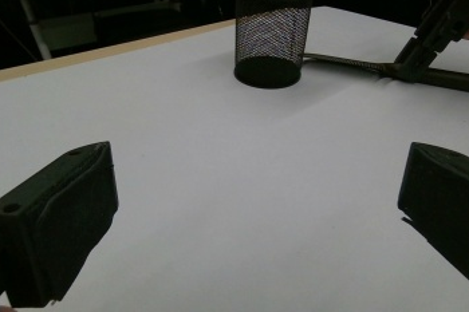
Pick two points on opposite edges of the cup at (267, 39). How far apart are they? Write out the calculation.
Physical span ~ 7.7 cm
Edge pixels: (236, 39), (306, 39)
Span in the image = 306 - 236 = 70 px
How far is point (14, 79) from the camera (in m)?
0.343
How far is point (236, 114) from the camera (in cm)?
29.5
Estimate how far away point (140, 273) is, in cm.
16.1
